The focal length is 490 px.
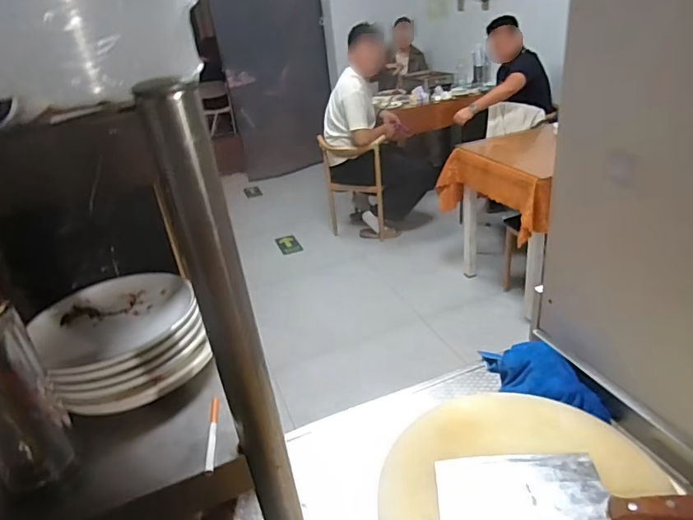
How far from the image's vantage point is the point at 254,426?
0.40m

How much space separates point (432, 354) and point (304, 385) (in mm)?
555

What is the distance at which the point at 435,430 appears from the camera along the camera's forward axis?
720 mm

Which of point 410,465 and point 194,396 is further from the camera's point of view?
point 410,465

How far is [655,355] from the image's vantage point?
708 mm

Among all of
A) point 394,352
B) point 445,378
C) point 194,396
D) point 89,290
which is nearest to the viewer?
point 194,396

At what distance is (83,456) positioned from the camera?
1.358ft

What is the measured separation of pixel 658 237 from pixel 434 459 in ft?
1.44

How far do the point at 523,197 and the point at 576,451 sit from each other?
59.62 inches

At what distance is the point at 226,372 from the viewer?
0.38 metres

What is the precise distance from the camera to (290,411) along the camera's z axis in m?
2.06

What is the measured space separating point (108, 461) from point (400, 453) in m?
0.40

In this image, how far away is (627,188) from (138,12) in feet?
2.14

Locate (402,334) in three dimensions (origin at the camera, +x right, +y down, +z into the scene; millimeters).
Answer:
(231, 310, 2033)

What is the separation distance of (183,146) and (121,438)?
0.936 feet

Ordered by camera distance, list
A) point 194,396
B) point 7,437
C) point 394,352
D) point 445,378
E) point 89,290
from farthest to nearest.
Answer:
point 394,352 → point 445,378 → point 89,290 → point 194,396 → point 7,437

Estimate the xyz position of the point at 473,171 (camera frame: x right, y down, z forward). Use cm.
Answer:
(62.7, -43.6, 240.9)

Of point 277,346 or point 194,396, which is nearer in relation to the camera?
point 194,396

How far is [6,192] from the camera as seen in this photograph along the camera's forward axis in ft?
1.64

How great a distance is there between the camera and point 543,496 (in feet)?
2.06

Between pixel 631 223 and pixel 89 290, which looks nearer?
pixel 89 290

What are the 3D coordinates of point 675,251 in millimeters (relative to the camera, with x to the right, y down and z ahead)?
(445, -12, 661)

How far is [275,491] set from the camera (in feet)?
1.43
